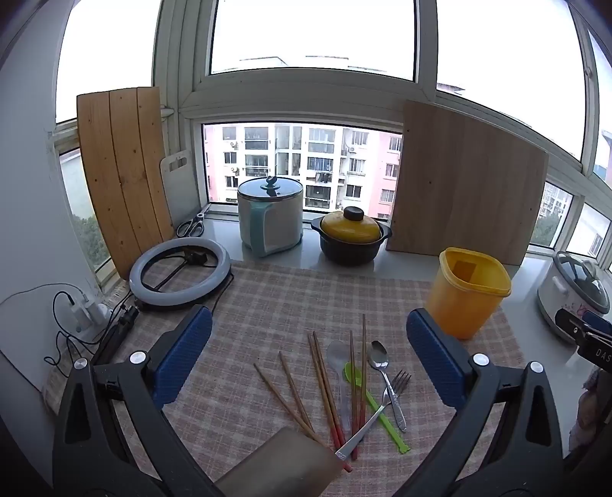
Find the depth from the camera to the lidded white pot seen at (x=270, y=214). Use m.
~0.518 m.
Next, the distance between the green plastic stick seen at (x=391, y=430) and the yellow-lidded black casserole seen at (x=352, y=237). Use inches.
~15.6 in.
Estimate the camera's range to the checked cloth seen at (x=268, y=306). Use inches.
~17.3 in.
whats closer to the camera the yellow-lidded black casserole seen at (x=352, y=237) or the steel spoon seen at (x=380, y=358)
The steel spoon.
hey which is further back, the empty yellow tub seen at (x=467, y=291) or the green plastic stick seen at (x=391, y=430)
The empty yellow tub.
